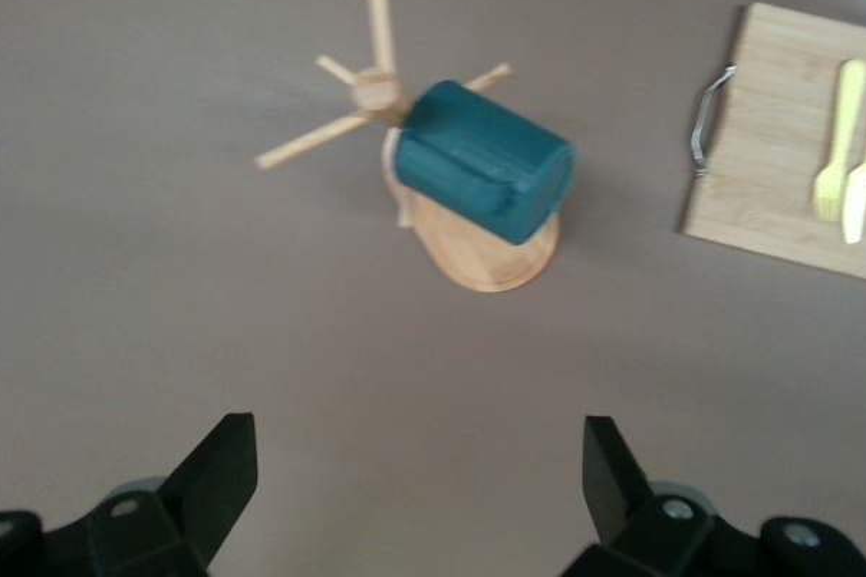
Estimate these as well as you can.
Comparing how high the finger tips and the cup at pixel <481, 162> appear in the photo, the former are lower.
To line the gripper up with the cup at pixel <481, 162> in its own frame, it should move 0.03 m right and 0.09 m up.
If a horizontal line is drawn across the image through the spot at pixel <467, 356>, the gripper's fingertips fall below it.
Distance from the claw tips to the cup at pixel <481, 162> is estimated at 0.20 m.
